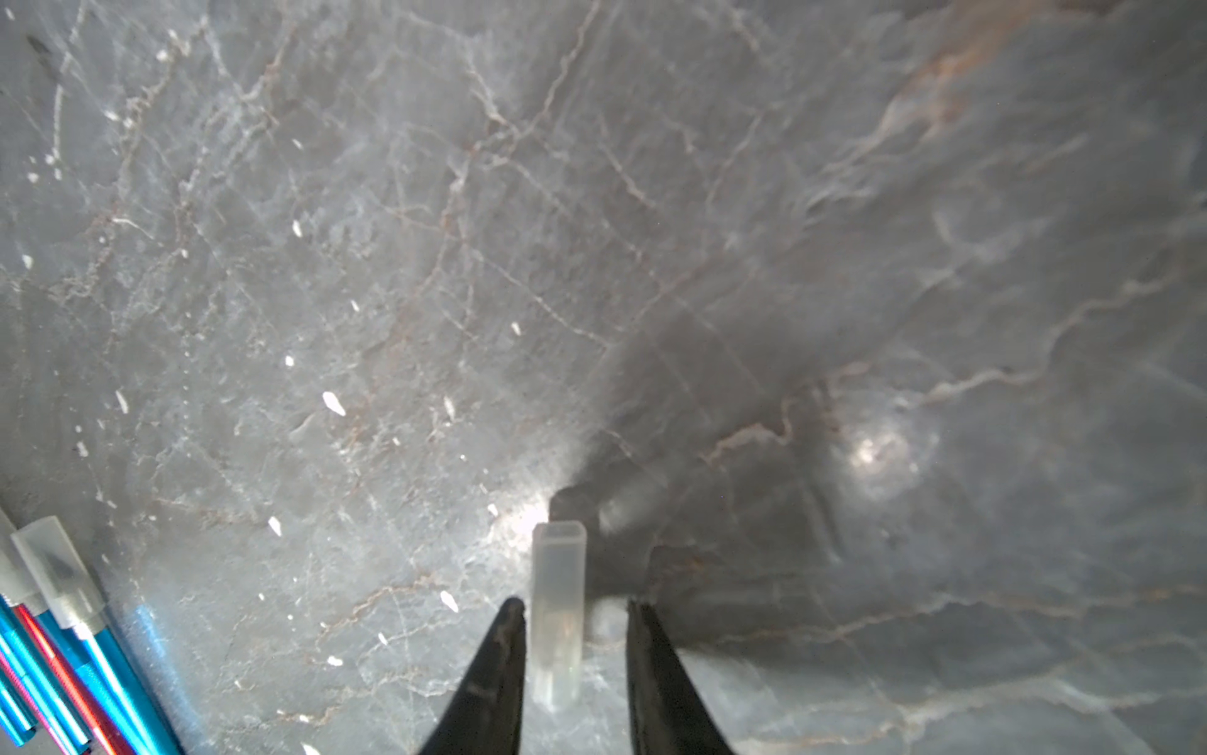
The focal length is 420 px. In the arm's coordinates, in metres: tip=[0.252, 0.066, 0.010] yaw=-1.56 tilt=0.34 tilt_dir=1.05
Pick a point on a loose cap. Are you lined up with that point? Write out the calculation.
Loose cap: pixel (557, 589)
Spot straight below the gripper: (587, 609)
Error right in the picture ≈ -0.007 m
Error up in the picture ≈ 0.004 m
Picture right, in the arm's axes = (cos(yaw), sin(yaw)) = (cos(-1.56), sin(-1.56)) = (0.011, -1.000)
Picture up, in the arm's axes = (-sin(yaw), cos(yaw)) = (1.000, 0.011)
Move = error right * picture right + error up * picture up = -0.007 * (0.011, -1.000) + 0.004 * (1.000, 0.011) = (0.004, 0.007) m
Target = tip + move = (0.252, 0.066) + (0.004, 0.007) = (0.256, 0.073) m
Length of the move = sqrt(0.004^2 + 0.007^2) = 0.008 m
Lined up (within 0.02 m)? 0.008 < 0.02, so yes
